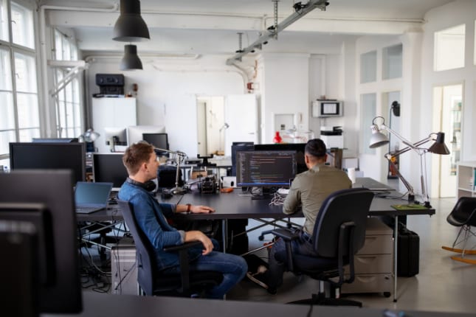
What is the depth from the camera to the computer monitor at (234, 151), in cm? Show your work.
Opposite edges: (235, 141), (235, 176)
True size across the view ≈ 38.1 cm
Size in the image = 176 - 141 = 35 px
Focal length ≈ 410 px
Distance from the camera = focal length × true size / size in the image = 410 × 38.1 / 35 = 446.3 cm
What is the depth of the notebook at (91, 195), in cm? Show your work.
Opposite edges: (74, 193), (110, 193)
True size across the view ≈ 29.1 cm
Size in the image = 110 - 74 = 36 px
Distance from the camera = focal length × true size / size in the image = 410 × 29.1 / 36 = 331.4 cm
